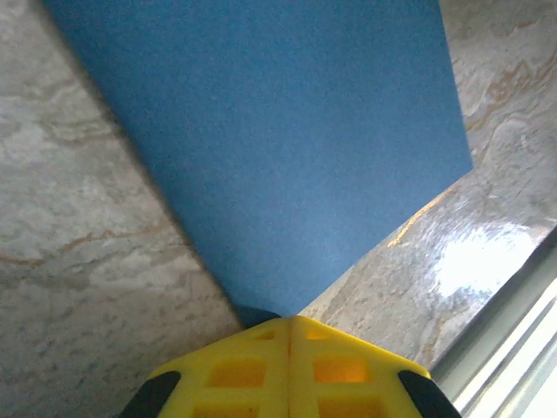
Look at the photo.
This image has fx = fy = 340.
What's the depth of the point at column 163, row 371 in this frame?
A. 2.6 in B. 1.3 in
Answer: A
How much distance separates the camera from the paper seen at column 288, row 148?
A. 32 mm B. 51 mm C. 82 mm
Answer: C
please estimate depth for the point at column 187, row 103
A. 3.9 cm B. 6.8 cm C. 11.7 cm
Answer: B
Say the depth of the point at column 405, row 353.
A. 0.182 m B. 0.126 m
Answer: B
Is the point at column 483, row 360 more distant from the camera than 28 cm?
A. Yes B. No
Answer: B
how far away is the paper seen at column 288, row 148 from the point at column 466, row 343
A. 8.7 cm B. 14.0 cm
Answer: B
